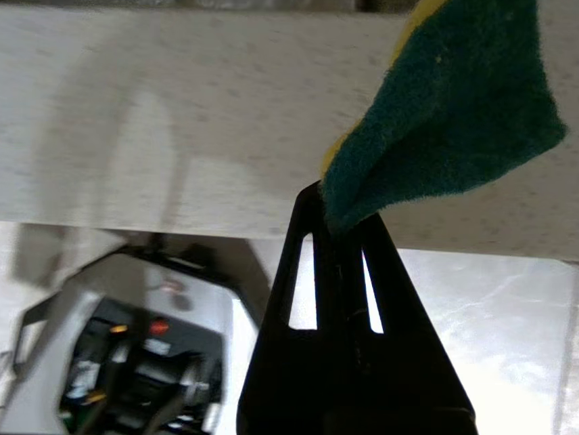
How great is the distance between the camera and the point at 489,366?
41.64 inches

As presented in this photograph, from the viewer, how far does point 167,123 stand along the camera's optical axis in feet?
0.661

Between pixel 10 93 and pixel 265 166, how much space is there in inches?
5.02

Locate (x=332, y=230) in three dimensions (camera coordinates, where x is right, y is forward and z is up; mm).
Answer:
(10, 103, -3)

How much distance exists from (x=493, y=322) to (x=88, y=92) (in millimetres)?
1071

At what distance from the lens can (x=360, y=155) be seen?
3.91 inches

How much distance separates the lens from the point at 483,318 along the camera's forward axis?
1043 mm

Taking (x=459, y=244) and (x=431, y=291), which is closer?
(x=459, y=244)

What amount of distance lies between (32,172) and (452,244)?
0.662 ft

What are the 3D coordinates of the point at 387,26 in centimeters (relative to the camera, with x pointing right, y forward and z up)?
(4.2, 18.4, 8.1)

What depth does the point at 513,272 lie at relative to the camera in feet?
3.357

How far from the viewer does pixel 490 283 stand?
3.381 ft

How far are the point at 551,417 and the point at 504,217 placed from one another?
3.758ft

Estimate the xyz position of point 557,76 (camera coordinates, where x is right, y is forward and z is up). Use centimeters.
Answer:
(11.4, 18.2, 6.0)

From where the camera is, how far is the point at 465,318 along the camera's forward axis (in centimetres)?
104.4

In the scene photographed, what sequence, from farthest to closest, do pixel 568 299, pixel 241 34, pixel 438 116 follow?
1. pixel 568 299
2. pixel 241 34
3. pixel 438 116

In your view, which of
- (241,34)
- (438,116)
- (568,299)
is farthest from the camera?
(568,299)

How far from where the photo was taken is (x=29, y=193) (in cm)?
21.3

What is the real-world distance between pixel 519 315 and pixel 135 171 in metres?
1.072

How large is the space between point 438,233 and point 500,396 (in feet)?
3.525

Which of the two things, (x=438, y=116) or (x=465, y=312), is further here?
(x=465, y=312)

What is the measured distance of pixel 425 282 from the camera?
1.039 metres

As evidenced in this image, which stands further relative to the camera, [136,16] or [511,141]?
[136,16]
